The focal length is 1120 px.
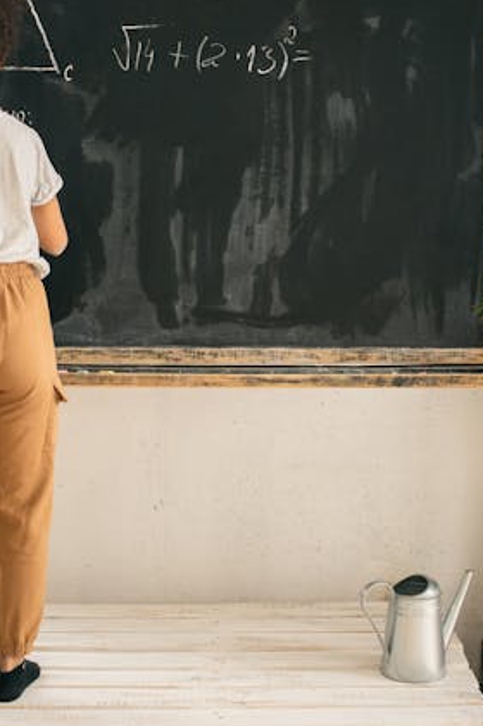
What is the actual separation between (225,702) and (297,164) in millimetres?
1062

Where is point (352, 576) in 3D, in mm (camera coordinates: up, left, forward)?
(-509, -266, 2731)

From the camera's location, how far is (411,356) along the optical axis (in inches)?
91.3

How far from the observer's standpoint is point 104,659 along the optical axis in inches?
90.7

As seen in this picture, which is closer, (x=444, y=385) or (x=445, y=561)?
(x=444, y=385)

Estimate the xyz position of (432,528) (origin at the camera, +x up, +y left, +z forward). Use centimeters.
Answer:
(-39, -45, 271)

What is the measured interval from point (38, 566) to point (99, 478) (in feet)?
1.71

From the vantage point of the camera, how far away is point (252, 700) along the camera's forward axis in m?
2.14

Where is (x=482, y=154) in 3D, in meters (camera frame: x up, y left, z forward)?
(0.43, -0.50, 2.29)

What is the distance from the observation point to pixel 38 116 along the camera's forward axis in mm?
2274

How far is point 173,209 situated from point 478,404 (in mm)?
888

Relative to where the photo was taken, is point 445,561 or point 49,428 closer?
point 49,428

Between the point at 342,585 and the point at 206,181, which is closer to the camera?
the point at 206,181

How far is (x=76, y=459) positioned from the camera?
8.79ft

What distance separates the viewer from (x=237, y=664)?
2.29 m

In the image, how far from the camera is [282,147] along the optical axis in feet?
7.54

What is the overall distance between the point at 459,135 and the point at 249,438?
87 cm

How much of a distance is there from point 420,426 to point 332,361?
46cm

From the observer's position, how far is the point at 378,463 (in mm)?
2690

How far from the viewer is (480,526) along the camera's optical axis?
2711 mm

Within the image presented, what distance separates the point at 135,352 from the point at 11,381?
12.6 inches
